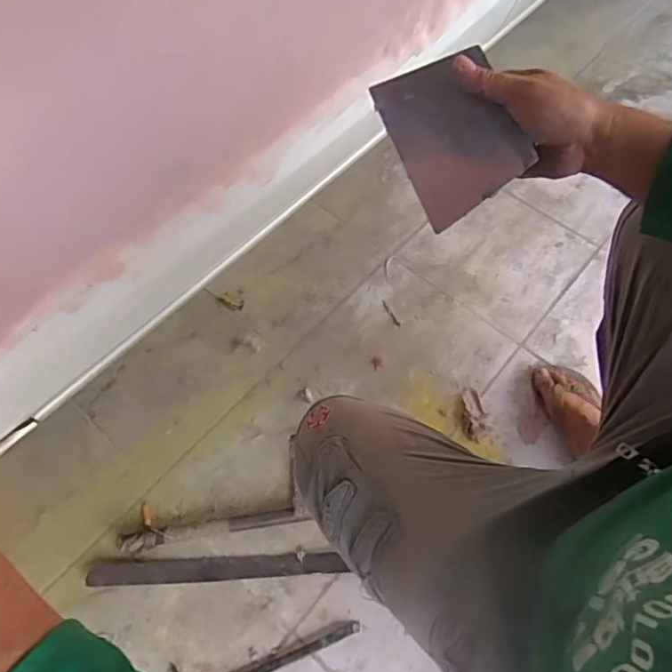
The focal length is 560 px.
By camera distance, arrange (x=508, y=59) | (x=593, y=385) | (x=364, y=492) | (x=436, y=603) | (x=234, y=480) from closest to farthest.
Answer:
1. (x=436, y=603)
2. (x=364, y=492)
3. (x=234, y=480)
4. (x=593, y=385)
5. (x=508, y=59)

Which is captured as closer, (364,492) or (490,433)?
(364,492)

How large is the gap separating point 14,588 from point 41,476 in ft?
2.165

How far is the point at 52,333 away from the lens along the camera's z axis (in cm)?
58.1

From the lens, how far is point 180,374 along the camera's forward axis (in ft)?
3.455

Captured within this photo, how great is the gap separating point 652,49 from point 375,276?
1052mm

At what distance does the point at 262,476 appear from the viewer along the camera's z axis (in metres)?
0.920

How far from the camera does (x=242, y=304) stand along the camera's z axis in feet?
3.593

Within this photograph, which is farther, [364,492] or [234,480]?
[234,480]

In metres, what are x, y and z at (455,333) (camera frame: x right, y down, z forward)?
(0.223, -0.006, 1.058)

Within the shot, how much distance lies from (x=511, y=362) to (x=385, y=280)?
0.283 meters

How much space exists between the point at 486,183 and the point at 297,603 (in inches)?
26.06

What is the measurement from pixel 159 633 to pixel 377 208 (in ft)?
2.820

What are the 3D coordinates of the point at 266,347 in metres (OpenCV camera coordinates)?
(-0.128, 0.018, 1.030)

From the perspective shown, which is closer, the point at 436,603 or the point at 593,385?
the point at 436,603

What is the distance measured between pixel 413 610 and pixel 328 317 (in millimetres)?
579

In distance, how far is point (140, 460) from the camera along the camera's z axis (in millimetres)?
936

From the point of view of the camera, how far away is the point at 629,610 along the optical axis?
0.866 ft

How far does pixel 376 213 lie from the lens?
46.88 inches

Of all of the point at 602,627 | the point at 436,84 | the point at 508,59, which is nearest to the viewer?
the point at 602,627

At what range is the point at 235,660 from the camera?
0.805 metres

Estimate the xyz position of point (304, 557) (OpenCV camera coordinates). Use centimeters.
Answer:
(-4.8, 33.1, 86.3)

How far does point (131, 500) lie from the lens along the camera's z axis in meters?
0.912
